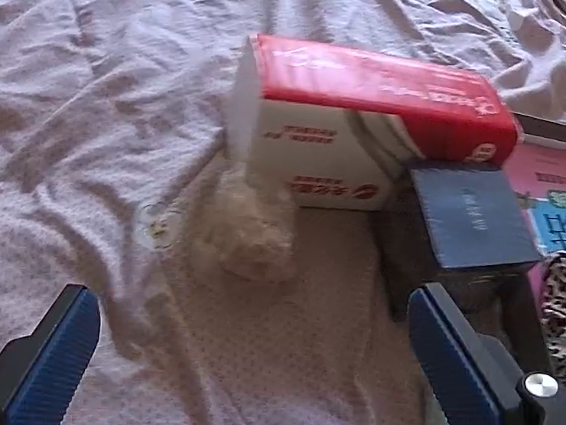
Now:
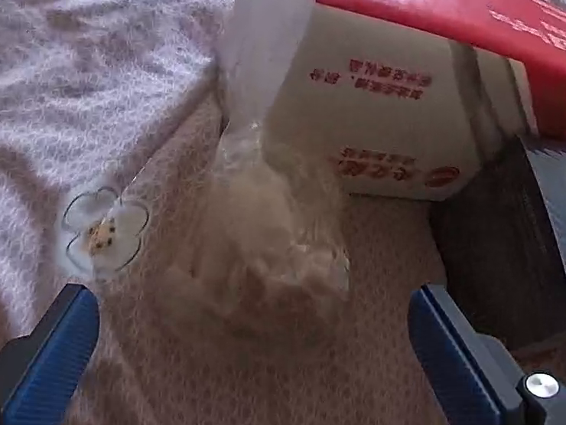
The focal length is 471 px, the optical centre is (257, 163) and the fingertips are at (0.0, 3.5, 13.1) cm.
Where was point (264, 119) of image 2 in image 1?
[245, 161]
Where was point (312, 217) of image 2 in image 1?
[272, 212]
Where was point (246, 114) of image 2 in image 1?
[237, 159]
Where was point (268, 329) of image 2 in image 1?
[250, 277]
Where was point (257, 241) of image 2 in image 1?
[239, 222]
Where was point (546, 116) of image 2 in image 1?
[426, 146]
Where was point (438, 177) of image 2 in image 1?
[363, 192]
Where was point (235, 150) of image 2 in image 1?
[229, 178]
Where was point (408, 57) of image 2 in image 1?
[318, 121]
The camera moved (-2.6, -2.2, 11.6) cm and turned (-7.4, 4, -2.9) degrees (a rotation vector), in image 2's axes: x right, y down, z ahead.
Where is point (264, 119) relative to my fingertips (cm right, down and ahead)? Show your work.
Match in image 1: (245, 161)
Lens distortion: small
With the camera's turn undone = (245, 161) rotated by (7.4, -4, 2.9) degrees = (213, 98)
Shift in x = 213 − 264 = -51 px
Pixels from centre = 213 − 257 = -44 px
Depth = (focal length × move right − pixels from centre × move ahead) ÷ shift = (471 × (-2.6) − (-44) × 11.6) ÷ (-51) = (-1224.6 − (-510.4)) ÷ (-51) = -714.2 ÷ (-51) = 14.0 cm
Right of the camera = (x − centre x) × depth ÷ focal length = (264 − 257) × 14.0 ÷ 471 = 0.2 cm
Down from the camera = (y − centre y) × depth ÷ focal length = (119 − 163) × 14.0 ÷ 471 = -1.3 cm
From the fingertips = (right, down, depth) − fingertips = (0.2, -1.3, 14.0) − (0.0, 3.5, 13.1) = (0.2, -4.8, 0.9) cm
Between the fingers? no
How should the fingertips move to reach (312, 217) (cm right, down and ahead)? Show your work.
Match in image 1: (272, 212)
Lens distortion: small
With the camera's turn undone = (272, 212) rotated by (7.4, -4, 2.9) degrees = (238, 151)
Shift in x = 238 − 312 = -74 px
Pixels from centre = 238 − 257 = -19 px
Depth = (focal length × move right − pixels from centre × move ahead) ÷ shift = (471 × (-2.6) − (-19) × 11.6) ÷ (-74) = (-1224.6 − (-220.4)) ÷ (-74) = -1004.2 ÷ (-74) = 13.6 cm
Right of the camera = (x − centre x) × depth ÷ focal length = (312 − 257) × 13.6 ÷ 471 = 1.6 cm
Down from the camera = (y − centre y) × depth ÷ focal length = (217 − 163) × 13.6 ÷ 471 = 1.6 cm
From the fingertips = (right, down, depth) − fingertips = (1.6, 1.6, 13.6) − (0.0, 3.5, 13.1) = (1.6, -1.9, 0.5) cm
Between the fingers? maybe
